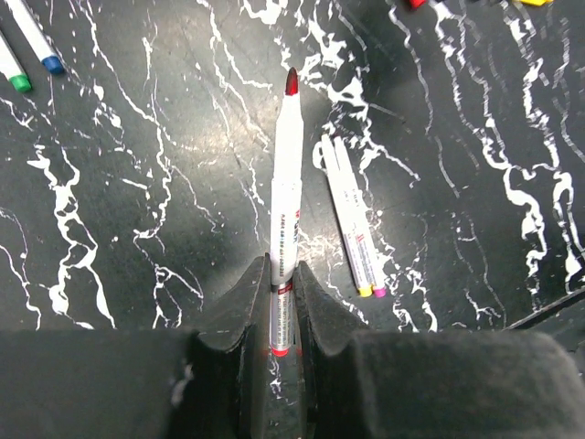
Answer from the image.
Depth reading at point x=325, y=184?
around 277 mm
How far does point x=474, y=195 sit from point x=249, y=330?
around 281 mm
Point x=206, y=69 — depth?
around 254 mm
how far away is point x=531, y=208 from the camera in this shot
around 311 mm
